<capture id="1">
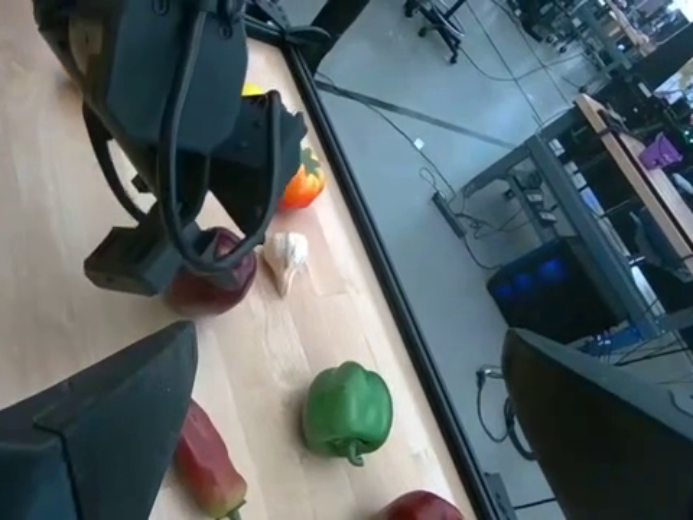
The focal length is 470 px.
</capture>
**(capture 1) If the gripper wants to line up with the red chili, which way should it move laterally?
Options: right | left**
left

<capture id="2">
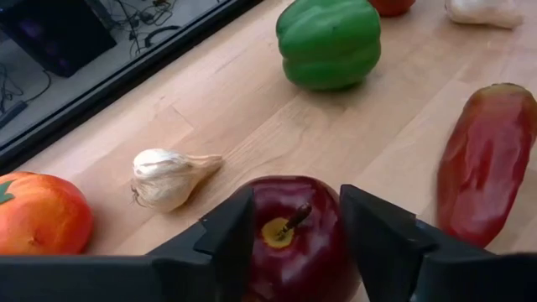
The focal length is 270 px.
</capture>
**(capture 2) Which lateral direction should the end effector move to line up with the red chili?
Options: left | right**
right

